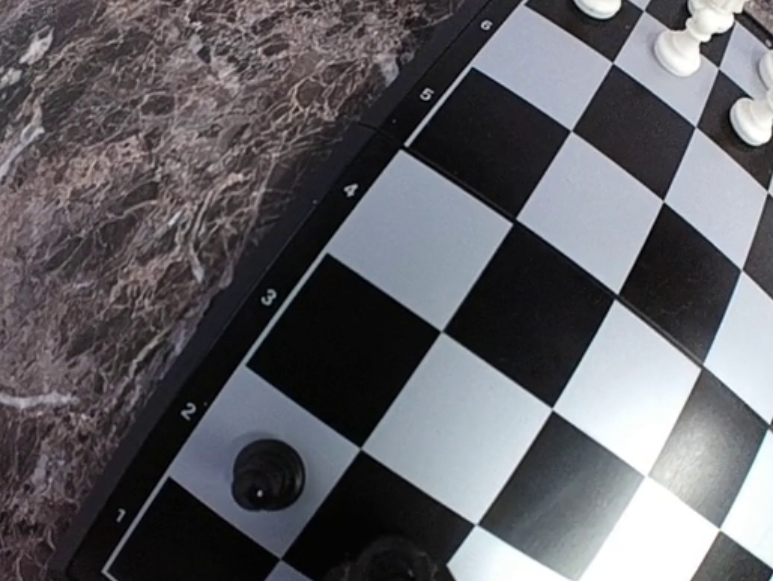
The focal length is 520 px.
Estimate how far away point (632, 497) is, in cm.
11.0
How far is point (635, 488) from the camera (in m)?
0.111
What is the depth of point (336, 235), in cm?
11.7
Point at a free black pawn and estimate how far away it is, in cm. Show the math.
Pixel: (266, 476)
Endpoints: (268, 438), (268, 511)
Size in the image = 511 - 438 = 73 px
Physical size ≈ 1.5 cm
Depth = focal length × physical size / size in the image = 520 × 1.5 / 73 = 10.7 cm
